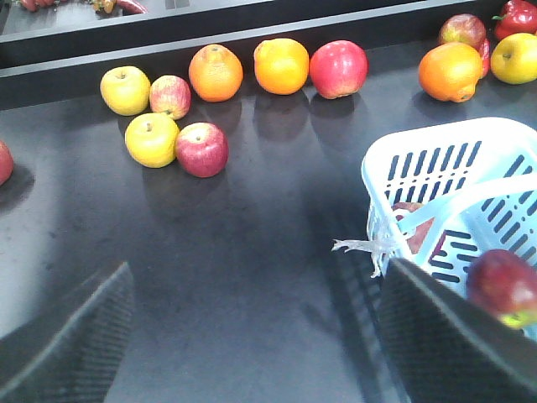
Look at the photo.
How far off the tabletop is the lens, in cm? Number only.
48.9
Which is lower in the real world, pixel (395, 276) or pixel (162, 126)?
pixel (162, 126)
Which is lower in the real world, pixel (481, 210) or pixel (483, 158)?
pixel (481, 210)
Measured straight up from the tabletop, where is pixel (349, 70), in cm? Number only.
7.1
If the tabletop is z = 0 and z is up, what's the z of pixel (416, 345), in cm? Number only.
38.6
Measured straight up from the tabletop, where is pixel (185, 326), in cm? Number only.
0.0
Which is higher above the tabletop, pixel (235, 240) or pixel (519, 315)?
pixel (519, 315)
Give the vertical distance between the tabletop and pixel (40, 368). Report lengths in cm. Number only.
41.6
